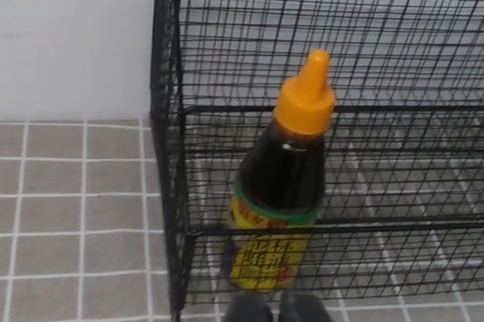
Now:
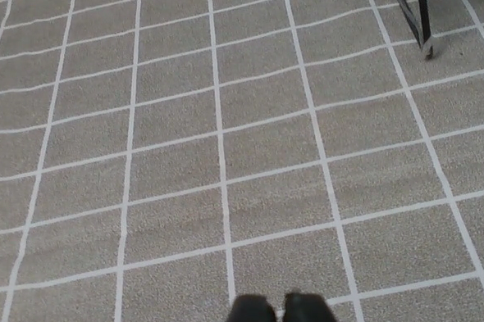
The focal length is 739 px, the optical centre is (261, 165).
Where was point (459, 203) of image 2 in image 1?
out of view
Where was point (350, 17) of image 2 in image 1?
[128, 277]
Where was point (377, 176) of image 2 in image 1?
out of view
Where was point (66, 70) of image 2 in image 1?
out of view
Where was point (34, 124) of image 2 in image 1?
out of view
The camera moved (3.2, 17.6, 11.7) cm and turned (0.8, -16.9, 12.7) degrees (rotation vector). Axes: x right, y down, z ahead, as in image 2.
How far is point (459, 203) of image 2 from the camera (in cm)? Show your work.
In image 1: out of view, so can't triangulate
Depth by eye ≈ 30.5 cm
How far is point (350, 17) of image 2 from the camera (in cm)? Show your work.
In image 1: (128, 277)
Lens distortion: small
With the camera's turn undone = (128, 277) rotated by (-0.8, 16.9, -12.7) degrees = (375, 289)
Disparity in y = 289 − 17 = 272 px
Pixels from centre = 289 − 165 = 124 px
Depth = (focal length × move down − pixels from centre × move ahead) ÷ disparity = (739 × 17.6 − 124 × 11.7) ÷ 272 = (13006.4 − 1450.8) ÷ 272 = 11555.6 ÷ 272 = 42.5 cm
